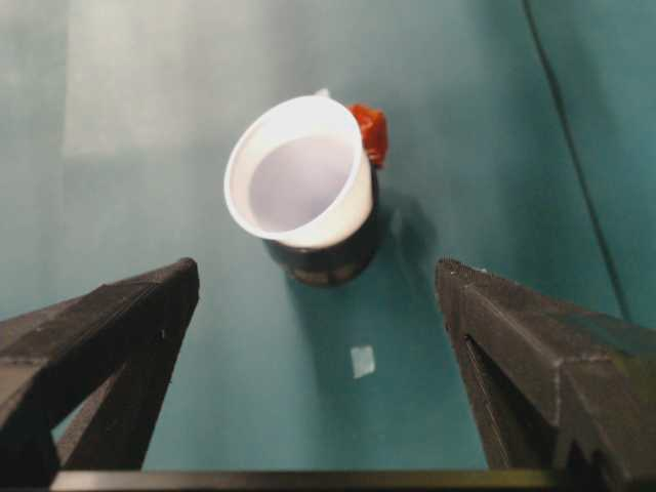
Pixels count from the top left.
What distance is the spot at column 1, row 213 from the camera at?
43.7 centimetres
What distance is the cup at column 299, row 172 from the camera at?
36.6 centimetres
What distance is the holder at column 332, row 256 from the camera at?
35.0 centimetres
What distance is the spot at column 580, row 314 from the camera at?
8.3 centimetres
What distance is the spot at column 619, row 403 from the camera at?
6.2 centimetres
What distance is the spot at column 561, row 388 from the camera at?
6.8 centimetres
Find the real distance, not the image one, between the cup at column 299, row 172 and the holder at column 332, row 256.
5.4 centimetres
